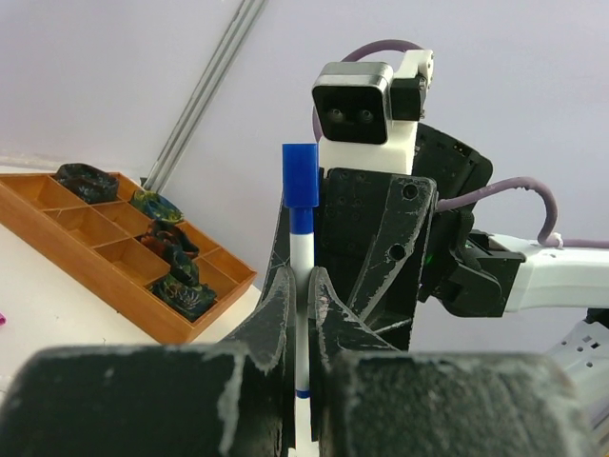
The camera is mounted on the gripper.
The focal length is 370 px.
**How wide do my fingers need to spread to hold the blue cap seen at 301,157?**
Probably around 0.013 m.

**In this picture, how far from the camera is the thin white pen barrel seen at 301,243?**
0.138 m from the camera.

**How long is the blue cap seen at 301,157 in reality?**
0.023 m, roughly.

